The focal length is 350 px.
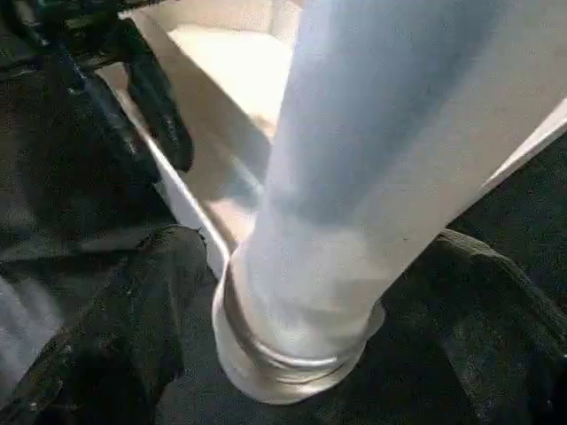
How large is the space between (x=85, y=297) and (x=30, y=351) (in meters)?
0.029

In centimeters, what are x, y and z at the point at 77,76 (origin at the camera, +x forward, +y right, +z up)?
(16.4, -9.7, 6.7)

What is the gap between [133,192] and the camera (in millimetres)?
203

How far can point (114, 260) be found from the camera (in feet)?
0.578

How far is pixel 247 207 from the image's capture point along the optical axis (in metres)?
0.208

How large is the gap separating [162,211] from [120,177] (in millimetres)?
36

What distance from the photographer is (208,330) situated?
16.3cm

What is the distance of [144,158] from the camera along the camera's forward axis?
0.553ft

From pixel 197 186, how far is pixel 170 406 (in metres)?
0.118

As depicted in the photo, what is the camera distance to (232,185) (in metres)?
0.216

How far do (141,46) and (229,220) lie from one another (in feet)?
0.332

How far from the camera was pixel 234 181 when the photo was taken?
0.218 m

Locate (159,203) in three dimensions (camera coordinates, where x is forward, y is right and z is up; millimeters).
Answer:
(201, -71, 8)

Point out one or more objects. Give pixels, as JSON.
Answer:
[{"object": "socket", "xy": [292, 354]}]

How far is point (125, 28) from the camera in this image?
0.175 metres
